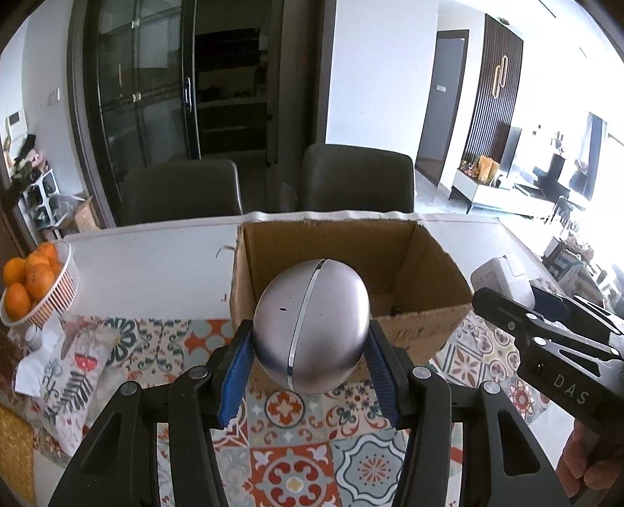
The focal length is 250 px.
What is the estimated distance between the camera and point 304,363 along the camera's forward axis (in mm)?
92

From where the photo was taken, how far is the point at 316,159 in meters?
0.717

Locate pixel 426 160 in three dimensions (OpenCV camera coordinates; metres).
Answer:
(1.749, -1.439, 3.345)

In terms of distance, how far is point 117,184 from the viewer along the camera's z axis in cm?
127.4

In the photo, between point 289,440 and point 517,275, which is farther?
point 289,440

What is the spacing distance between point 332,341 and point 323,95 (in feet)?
4.325

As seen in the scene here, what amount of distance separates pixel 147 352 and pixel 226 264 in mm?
219

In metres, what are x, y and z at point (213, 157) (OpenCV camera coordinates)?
(-1.257, -1.236, 2.841)

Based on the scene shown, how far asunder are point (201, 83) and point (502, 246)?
3.501 meters

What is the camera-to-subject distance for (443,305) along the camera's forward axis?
0.865ft

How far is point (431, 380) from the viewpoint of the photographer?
0.220 ft

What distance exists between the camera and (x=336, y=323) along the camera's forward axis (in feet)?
0.321

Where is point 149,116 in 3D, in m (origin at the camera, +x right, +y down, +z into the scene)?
(-0.946, -0.819, 1.066)

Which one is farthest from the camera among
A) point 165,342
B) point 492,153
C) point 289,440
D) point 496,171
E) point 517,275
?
point 492,153

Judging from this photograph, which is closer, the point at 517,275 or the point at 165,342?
the point at 517,275

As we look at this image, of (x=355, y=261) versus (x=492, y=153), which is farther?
(x=492, y=153)

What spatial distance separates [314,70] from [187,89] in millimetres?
694

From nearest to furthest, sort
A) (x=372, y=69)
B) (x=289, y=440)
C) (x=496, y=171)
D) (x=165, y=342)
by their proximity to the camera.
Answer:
(x=289, y=440) → (x=165, y=342) → (x=372, y=69) → (x=496, y=171)

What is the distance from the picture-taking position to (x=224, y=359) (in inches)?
3.26

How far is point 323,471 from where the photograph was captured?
0.197 meters

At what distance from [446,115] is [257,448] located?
3.885 metres

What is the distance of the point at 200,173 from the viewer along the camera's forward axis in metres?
0.567

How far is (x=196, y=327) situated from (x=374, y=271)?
0.280 meters
